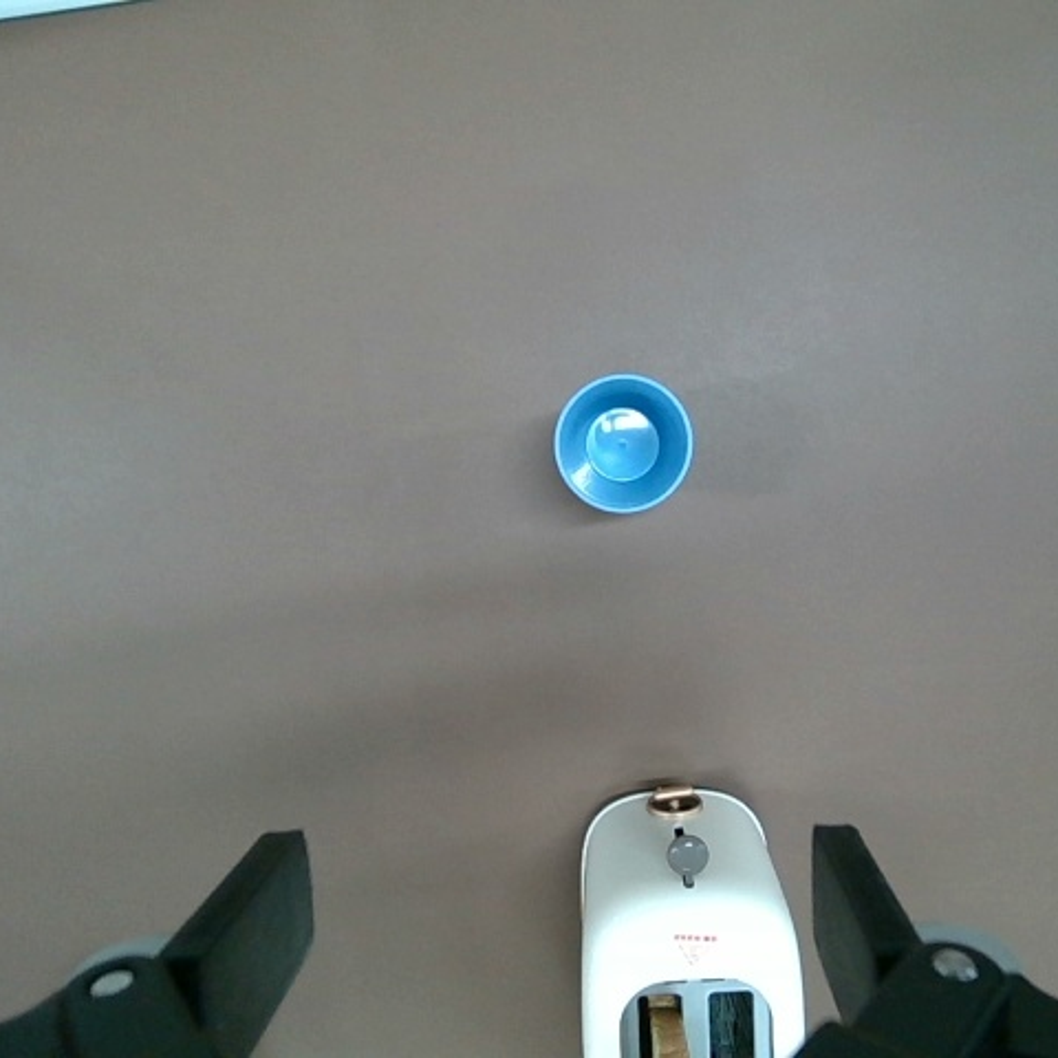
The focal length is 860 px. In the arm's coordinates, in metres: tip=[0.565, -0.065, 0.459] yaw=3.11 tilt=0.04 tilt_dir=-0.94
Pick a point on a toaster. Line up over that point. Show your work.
Toaster: pixel (695, 929)
Where the gripper would land: (614, 563)
Offset right in the picture ≈ 0.047 m
Offset up in the picture ≈ -0.189 m
Picture right, in the arm's axes = (cos(yaw), sin(yaw)) = (cos(3.11), sin(3.11)) = (-1.000, 0.032)
Picture up, in the arm's axes = (-sin(yaw), cos(yaw)) = (-0.032, -1.000)
Move = offset right · picture right + offset up · picture up = 0.047 · (-1.000, 0.032) + (-0.189) · (-0.032, -1.000) = (-0.041, 0.191) m
New position = tip + move = (0.565, -0.065) + (-0.041, 0.191) = (0.524, 0.126) m
Length of the move = √((-0.041)² + 0.191²) = 0.195 m
Lined up before moving (within 0.02 m)? 0.195 ≥ 0.02, so no
